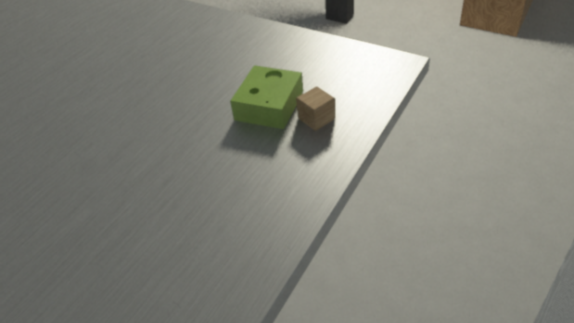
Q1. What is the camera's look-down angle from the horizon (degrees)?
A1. 46°

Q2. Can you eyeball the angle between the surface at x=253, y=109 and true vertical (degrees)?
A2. 1°

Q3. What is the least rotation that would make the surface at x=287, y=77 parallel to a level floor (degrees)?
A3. 1°

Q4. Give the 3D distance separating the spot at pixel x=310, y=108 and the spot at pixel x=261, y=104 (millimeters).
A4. 74 millimeters

